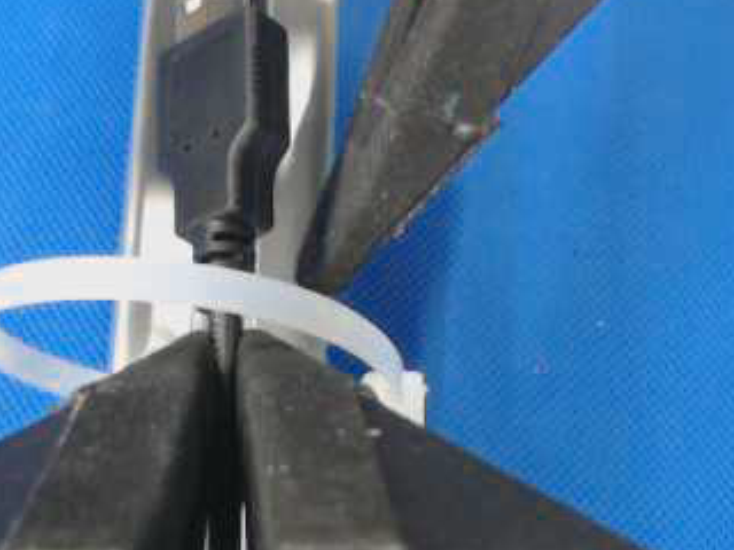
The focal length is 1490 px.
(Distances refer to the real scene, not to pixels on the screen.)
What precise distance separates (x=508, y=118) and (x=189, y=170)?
0.382 ft

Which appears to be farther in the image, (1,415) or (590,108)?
(590,108)

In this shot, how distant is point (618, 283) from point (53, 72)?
0.334 feet

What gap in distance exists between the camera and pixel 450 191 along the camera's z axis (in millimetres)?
255

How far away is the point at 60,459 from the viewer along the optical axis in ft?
0.352

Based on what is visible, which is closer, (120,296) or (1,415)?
(120,296)

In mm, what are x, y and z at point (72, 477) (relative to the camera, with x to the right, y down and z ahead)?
(-21, 14, 102)

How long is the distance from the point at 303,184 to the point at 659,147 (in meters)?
0.077

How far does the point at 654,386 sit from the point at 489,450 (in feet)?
0.100

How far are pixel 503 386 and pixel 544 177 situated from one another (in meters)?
0.040

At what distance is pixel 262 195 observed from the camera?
15.4 cm

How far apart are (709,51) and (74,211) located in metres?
0.119

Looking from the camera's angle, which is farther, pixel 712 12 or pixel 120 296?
pixel 712 12

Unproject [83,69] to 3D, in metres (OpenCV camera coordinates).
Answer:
(-0.049, -0.035, 0.255)

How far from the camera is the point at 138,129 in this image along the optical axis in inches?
8.74

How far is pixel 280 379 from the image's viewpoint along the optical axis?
12.7cm

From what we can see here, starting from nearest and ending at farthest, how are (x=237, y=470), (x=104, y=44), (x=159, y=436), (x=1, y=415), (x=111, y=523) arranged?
(x=111, y=523) → (x=159, y=436) → (x=237, y=470) → (x=1, y=415) → (x=104, y=44)

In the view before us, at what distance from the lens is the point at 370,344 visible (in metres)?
0.163

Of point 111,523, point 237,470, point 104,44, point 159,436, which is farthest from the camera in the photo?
point 104,44

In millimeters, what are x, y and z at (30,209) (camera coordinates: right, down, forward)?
(-55, -11, 241)

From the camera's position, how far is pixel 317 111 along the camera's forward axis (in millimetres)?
227

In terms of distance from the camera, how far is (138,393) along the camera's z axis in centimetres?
12.4

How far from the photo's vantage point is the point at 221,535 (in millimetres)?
133
